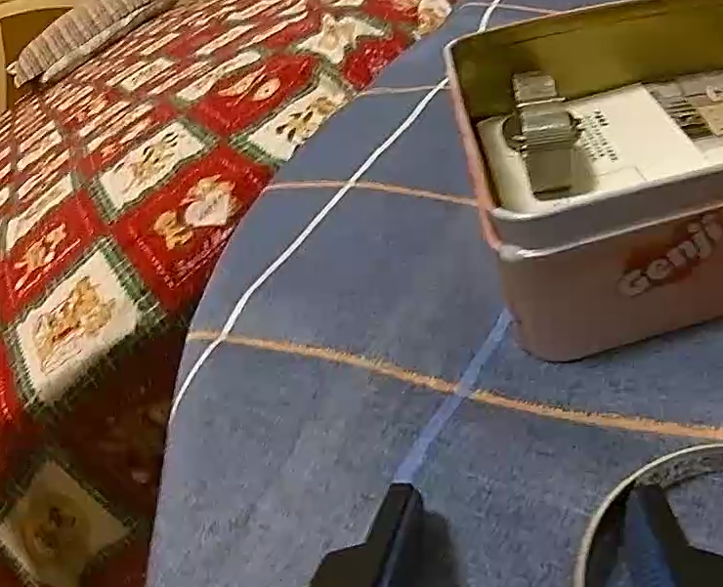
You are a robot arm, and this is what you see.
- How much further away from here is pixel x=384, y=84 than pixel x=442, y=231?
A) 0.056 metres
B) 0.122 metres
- B) 0.122 metres
